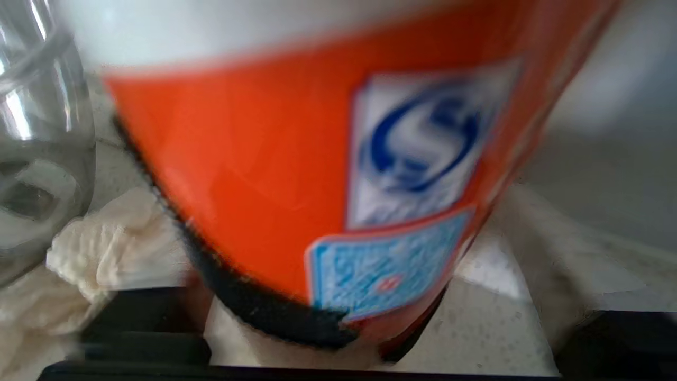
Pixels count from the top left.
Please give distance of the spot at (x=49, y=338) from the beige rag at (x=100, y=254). They're about 43 mm apart.
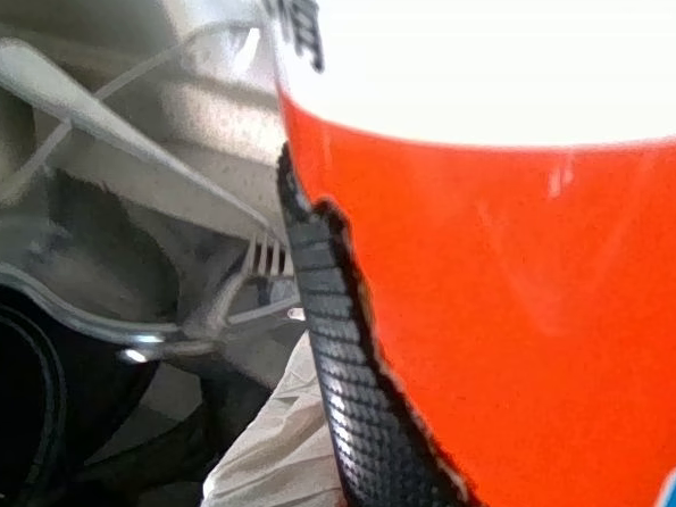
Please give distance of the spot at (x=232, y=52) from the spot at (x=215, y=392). They're about 171 mm apart.
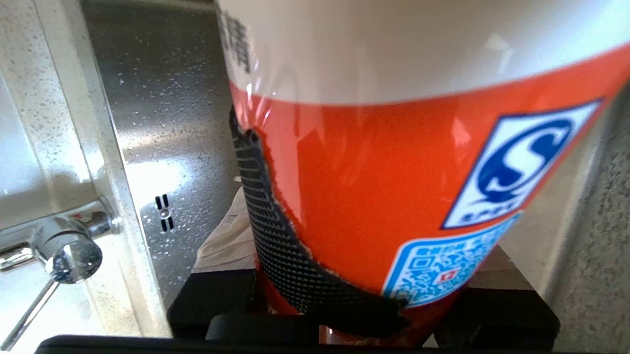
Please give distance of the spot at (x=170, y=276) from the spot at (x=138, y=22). They're about 317 mm apart.
